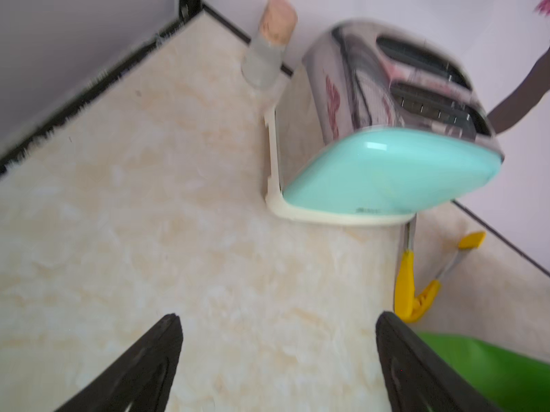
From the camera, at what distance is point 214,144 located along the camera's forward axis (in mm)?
345

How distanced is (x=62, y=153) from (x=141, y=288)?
0.17 m

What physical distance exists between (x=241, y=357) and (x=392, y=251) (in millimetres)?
295

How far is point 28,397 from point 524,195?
2.778 ft

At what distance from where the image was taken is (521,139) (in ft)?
1.41

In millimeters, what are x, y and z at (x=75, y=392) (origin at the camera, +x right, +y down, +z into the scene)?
(-178, 155, 210)

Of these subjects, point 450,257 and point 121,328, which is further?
point 450,257

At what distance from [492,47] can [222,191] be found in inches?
18.09

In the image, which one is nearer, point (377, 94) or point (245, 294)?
point (377, 94)

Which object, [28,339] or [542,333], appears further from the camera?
[542,333]

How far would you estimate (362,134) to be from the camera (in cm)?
20.1

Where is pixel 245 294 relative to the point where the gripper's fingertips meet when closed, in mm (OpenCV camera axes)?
(-36, 56, 195)

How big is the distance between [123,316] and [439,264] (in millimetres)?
507

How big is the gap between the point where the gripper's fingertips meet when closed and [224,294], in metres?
0.20

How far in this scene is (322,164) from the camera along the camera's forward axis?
0.769 ft

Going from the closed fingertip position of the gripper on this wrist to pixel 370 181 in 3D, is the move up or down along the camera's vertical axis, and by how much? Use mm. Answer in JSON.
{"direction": "up", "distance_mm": 73}

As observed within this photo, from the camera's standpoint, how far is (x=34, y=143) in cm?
26.0

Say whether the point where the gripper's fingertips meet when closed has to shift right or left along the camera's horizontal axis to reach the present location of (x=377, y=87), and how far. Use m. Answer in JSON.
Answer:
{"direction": "right", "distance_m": 0.094}

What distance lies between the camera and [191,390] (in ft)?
0.79

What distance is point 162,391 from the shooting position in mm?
85

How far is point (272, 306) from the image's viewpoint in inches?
11.78

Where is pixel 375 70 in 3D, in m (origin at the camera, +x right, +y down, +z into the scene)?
(0.095, -0.120, 0.214)

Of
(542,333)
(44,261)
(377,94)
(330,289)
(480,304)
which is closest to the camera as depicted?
(377,94)

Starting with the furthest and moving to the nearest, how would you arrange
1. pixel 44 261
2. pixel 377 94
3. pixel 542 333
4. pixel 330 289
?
1. pixel 542 333
2. pixel 330 289
3. pixel 44 261
4. pixel 377 94

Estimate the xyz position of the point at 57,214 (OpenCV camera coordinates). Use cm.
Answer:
(-23.2, 0.8, 24.7)

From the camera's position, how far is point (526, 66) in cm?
34.9

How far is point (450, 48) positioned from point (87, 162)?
55.0cm
